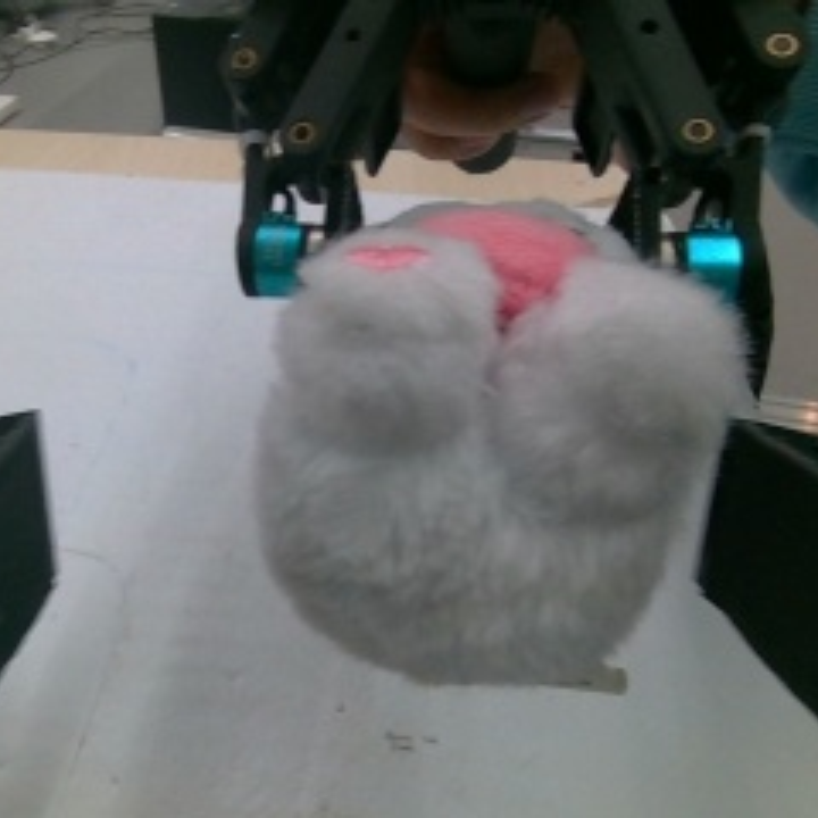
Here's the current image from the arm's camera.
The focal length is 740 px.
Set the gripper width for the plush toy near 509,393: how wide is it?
Approximately 4.5cm.
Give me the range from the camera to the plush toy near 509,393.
Approximately 7.2cm.
